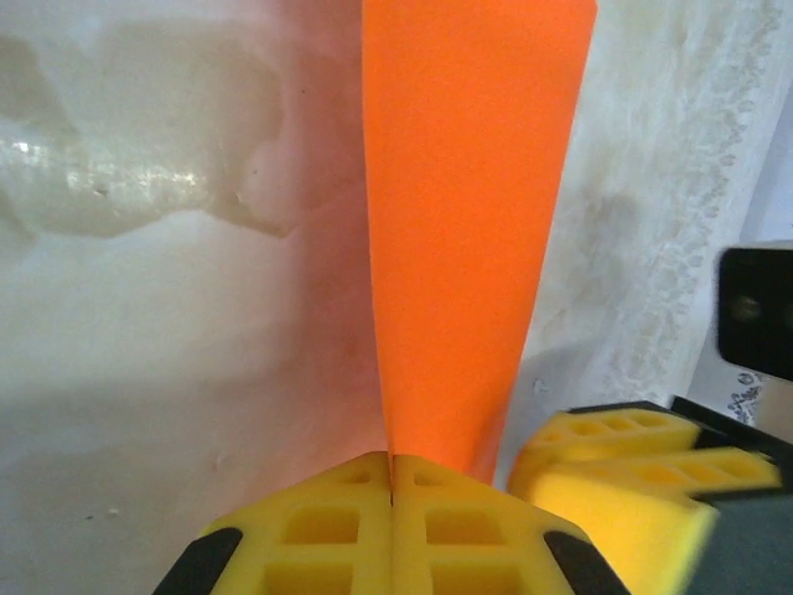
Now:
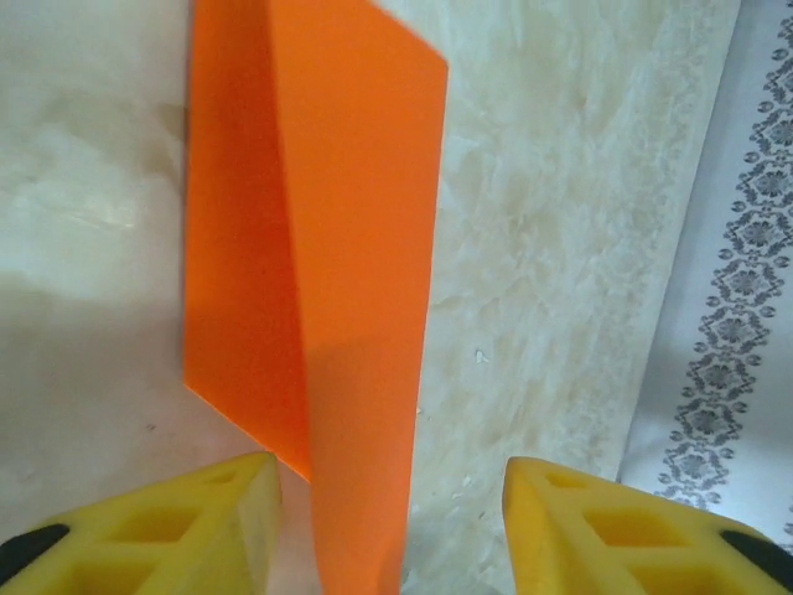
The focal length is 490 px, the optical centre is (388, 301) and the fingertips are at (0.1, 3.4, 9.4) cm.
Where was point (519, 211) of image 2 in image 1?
[598, 194]
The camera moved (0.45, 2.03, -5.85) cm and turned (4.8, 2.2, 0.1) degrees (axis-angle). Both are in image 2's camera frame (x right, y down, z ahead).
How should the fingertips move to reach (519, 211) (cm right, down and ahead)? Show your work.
In image 1: (598, 194)
Lens distortion: small
Corrected for the turn = (598, 194) rotated by (-4.8, -2.2, -0.1) degrees = (573, 237)
Shift in x = 573 - 519 = 54 px
Pixels from centre = 573 - 388 = 185 px
Depth = (focal length * move right - pixels from centre * move ahead) / shift = (490 * 0.45 - 185 * (-5.85)) / 54 = (220.5 - (-1082.25)) / 54 = 1302.75 / 54 = 24.1 cm
Right of the camera = (x - centre x) * depth / focal length = (519 - 388) * 24.1 / 490 = 6.4 cm
Down from the camera = (y - centre y) * depth / focal length = (211 - 301) * 24.1 / 490 = -4.4 cm
Offset = (right, down, depth) - fingertips = (6.4, -4.4, 24.1) - (0.1, 3.4, 9.4) = (6.3, -7.8, 14.7) cm
Between the fingers? no
